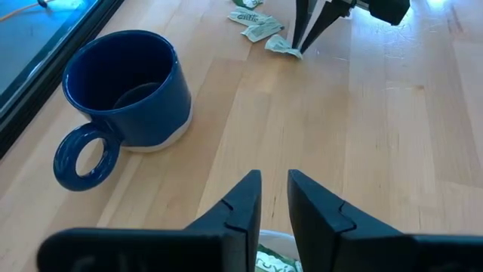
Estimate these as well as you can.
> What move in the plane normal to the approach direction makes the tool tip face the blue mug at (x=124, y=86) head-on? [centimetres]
left: 15 centimeters, then up: 1 centimeter
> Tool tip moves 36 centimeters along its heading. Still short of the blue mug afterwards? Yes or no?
no
